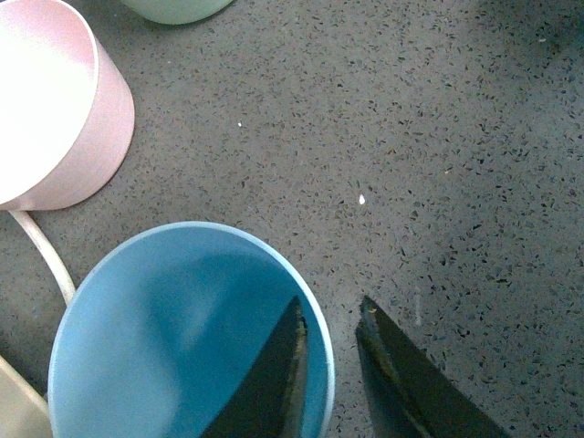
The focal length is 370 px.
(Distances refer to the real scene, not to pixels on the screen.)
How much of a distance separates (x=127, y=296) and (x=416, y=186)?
0.435ft

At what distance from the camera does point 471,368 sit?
0.501 feet

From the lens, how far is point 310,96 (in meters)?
0.197

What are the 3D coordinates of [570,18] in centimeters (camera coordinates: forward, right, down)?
(17.2, 13.3, -9.8)

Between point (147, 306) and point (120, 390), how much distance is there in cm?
2.8

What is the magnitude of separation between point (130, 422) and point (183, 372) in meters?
0.032

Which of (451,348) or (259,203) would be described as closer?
(451,348)

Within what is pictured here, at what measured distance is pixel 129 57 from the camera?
0.762ft

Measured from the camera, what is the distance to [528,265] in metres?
0.155

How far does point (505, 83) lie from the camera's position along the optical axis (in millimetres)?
173

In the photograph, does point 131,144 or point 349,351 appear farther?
point 131,144

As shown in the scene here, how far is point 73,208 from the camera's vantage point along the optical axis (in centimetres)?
21.8

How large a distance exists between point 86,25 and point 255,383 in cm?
19.0

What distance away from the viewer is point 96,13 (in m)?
0.248

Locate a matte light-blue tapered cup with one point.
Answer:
(163, 320)

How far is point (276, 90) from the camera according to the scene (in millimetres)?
202

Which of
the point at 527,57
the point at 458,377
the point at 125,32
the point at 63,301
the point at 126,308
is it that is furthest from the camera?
the point at 125,32

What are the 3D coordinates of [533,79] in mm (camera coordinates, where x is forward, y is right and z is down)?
(171, 114, -68)
